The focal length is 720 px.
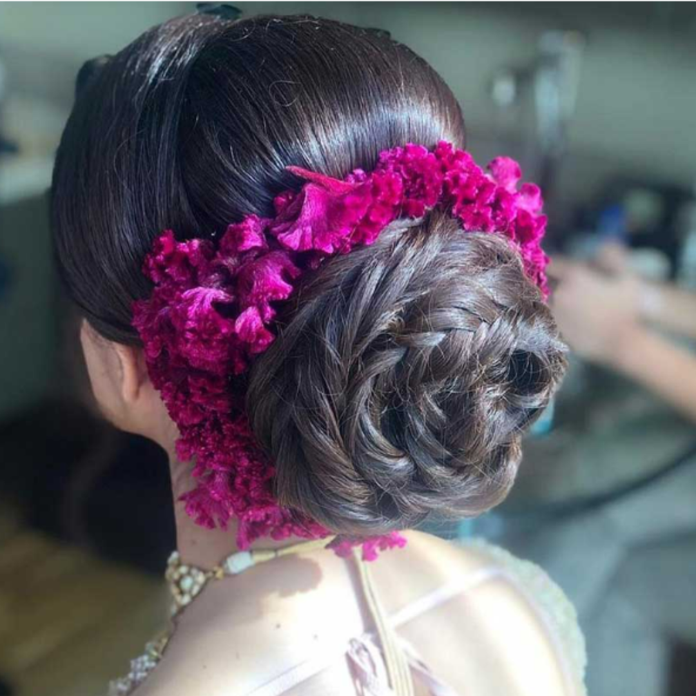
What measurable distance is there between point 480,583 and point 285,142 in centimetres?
48

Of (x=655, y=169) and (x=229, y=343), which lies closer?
(x=229, y=343)

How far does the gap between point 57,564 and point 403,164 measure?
92 centimetres

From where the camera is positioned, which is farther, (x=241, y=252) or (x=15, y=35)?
(x=15, y=35)

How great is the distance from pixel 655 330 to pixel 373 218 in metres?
0.59

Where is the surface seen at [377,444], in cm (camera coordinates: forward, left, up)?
(44, -2, -6)

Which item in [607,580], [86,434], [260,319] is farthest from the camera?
[86,434]

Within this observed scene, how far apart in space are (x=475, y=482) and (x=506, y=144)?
20.9 inches

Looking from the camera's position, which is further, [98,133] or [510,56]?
[510,56]

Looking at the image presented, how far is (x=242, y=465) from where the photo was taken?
0.49 metres

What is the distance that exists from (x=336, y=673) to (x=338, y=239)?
1.22 ft

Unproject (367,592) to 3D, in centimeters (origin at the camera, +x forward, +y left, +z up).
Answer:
(63, -2, -21)

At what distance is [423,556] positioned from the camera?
0.71 m

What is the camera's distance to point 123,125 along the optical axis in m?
0.54

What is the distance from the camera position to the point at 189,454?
51 cm

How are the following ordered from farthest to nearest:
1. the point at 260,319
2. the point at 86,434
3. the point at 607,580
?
the point at 86,434
the point at 607,580
the point at 260,319

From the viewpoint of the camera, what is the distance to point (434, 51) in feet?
2.68

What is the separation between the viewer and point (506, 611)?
727 millimetres

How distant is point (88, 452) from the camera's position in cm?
108

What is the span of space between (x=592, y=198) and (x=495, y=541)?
44cm

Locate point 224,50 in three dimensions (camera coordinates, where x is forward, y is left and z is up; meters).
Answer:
(0.52, 0.09, 0.21)

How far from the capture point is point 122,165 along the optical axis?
0.53 m

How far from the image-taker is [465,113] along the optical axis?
0.79 meters
